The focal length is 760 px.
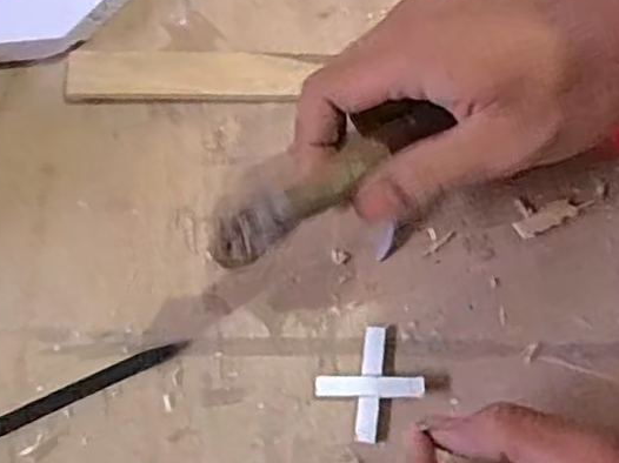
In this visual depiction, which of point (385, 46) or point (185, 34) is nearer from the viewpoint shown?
point (385, 46)

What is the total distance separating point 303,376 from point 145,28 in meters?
0.207

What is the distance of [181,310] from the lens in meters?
0.357

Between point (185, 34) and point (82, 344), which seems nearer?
point (82, 344)

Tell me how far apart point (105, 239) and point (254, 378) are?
0.100 meters

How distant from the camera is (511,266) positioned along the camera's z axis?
1.204ft

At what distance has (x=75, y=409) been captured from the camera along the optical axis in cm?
34.1

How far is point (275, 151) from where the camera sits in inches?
15.14

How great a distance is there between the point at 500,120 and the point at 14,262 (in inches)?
9.28

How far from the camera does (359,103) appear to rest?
294 mm

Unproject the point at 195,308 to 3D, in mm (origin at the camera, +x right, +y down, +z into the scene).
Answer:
(-53, 36, 358)

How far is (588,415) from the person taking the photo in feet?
1.125

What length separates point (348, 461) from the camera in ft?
1.099

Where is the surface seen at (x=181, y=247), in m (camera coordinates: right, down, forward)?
(-0.062, 0.008, 0.367)

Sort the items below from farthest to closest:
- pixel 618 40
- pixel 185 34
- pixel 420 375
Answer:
pixel 185 34
pixel 420 375
pixel 618 40

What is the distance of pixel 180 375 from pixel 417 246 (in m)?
0.127

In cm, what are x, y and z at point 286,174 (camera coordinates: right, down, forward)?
(-1.2, -2.9, 38.1)

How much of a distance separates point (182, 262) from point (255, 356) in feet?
0.189

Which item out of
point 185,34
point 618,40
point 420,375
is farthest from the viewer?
point 185,34

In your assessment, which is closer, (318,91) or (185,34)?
(318,91)

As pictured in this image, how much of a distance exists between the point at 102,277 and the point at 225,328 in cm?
6.4

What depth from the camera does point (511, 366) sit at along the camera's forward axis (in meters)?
0.350

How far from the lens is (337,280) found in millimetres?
363
